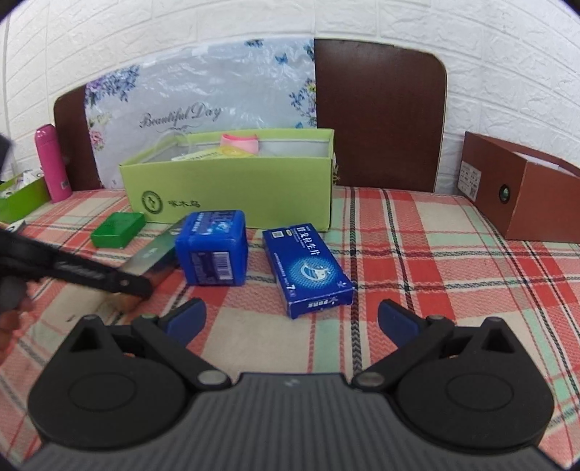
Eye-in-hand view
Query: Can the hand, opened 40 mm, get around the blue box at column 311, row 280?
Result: no
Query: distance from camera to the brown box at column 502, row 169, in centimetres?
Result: roughly 26.7 cm
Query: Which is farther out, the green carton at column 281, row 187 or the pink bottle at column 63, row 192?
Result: the pink bottle
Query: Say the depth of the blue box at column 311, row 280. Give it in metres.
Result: roughly 0.219 m
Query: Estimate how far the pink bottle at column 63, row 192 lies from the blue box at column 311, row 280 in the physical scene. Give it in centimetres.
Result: roughly 64.2 cm
